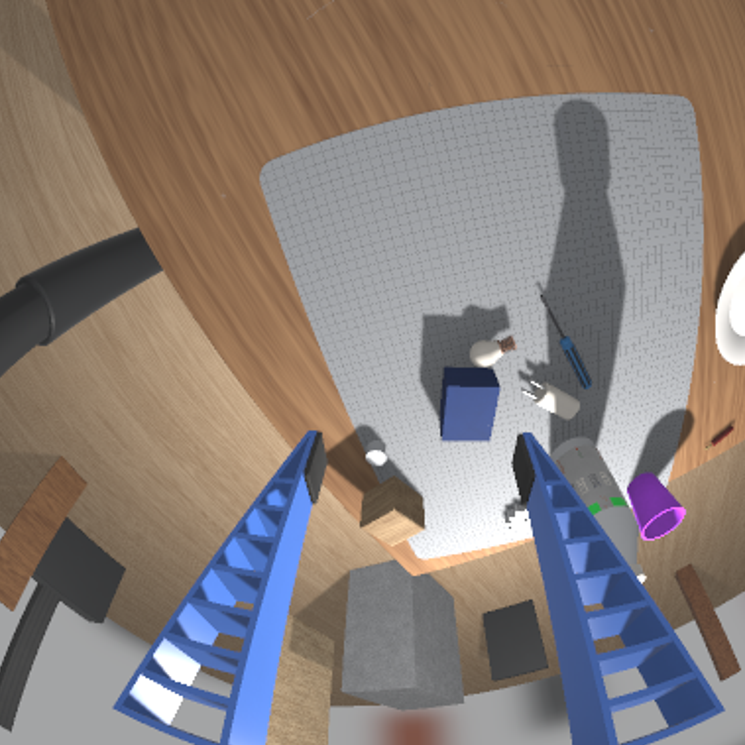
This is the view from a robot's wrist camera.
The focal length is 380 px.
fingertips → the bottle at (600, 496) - 27.8 cm
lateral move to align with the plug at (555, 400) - Right: 13.0 cm
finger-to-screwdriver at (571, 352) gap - 25.1 cm
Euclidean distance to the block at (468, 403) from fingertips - 20.4 cm
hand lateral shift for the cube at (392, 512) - Left: 3.2 cm
